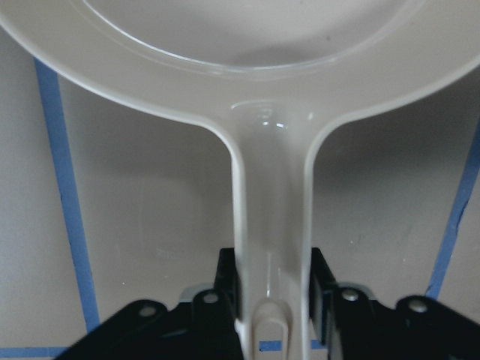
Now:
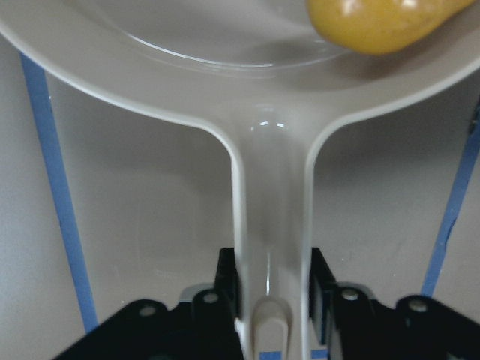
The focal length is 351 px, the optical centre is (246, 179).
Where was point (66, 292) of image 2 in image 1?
[67, 276]
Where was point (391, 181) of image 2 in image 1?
[401, 160]
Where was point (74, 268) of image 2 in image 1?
[76, 250]
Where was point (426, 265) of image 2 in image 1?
[437, 251]
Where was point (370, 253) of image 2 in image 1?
[379, 236]
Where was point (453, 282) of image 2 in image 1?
[464, 269]
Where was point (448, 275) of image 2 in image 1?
[460, 261]
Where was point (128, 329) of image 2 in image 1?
on the gripper
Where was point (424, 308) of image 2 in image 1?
on the gripper
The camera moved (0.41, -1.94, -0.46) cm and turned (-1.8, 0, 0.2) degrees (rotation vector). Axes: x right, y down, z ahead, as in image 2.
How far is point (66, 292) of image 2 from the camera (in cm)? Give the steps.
Match in image 1: (67, 276)
Lens distortion: small
Without the rotation = (67, 276) rotated by (1.8, 0, -0.2) degrees = (69, 265)
Shift in y = 265 − 292 = -27 px
Pixels from centre = 265 − 179 = 86 px
Depth = (focal length × move down − pixels from centre × move ahead) ÷ shift = (351 × (-1.94) − 86 × (-0.46)) ÷ (-27) = (-680.94 − (-39.56)) ÷ (-27) = -641.38 ÷ (-27) = 23.8 cm
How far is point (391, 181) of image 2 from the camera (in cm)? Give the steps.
Match in image 1: (401, 160)
Lens distortion: small
Without the rotation = (401, 160) rotated by (1.8, 0, -0.2) degrees = (401, 148)
Shift in y = 148 − 181 = -33 px
Pixels from centre = 148 − 179 = -31 px
Depth = (focal length × move down − pixels from centre × move ahead) ÷ shift = (351 × (-1.94) − (-31) × (-0.46)) ÷ (-33) = (-680.94 − 14.26) ÷ (-33) = -695.2 ÷ (-33) = 21.1 cm
